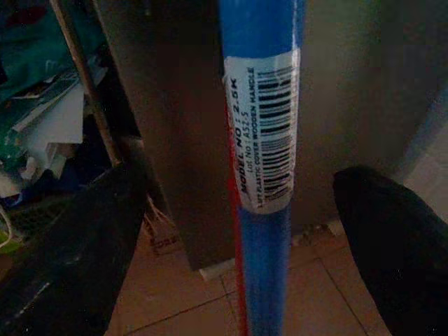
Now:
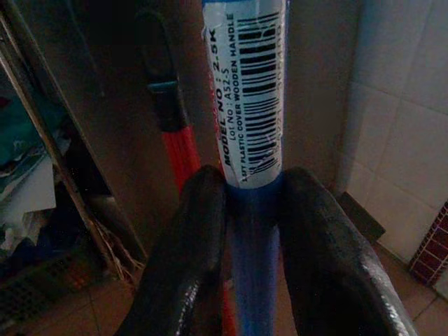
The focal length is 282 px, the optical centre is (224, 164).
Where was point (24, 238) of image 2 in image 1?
[46, 170]
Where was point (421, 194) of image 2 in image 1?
out of view
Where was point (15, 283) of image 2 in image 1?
[38, 208]
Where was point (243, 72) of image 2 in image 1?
moved
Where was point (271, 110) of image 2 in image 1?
on the gripper
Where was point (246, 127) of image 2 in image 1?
moved
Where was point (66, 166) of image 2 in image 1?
[99, 100]
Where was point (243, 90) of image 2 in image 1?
moved
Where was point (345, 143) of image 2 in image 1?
[422, 129]
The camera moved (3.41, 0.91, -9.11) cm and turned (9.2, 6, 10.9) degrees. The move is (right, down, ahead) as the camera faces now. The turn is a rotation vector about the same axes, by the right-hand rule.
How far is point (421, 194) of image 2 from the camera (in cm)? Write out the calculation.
Same point in image 1: out of view, so can't triangulate
Depth by eye ~ 70.2 cm
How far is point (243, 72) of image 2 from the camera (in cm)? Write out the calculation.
Same point in image 1: it moved, so can't triangulate
Depth by eye ~ 6.4 cm
